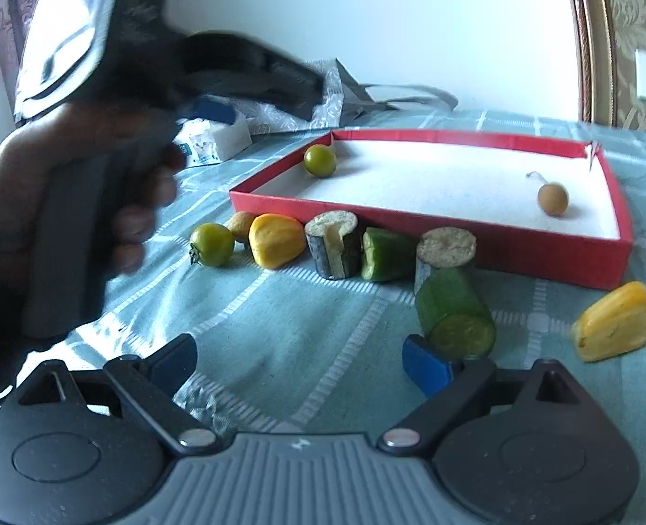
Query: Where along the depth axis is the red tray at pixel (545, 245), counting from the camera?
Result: about 166 mm
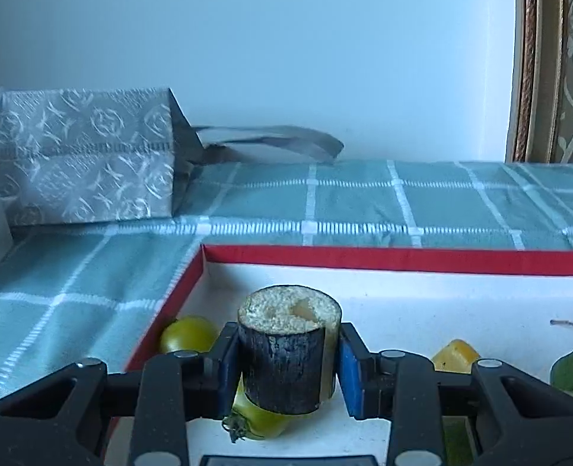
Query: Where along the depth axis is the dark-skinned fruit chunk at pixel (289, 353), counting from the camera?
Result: about 124 mm
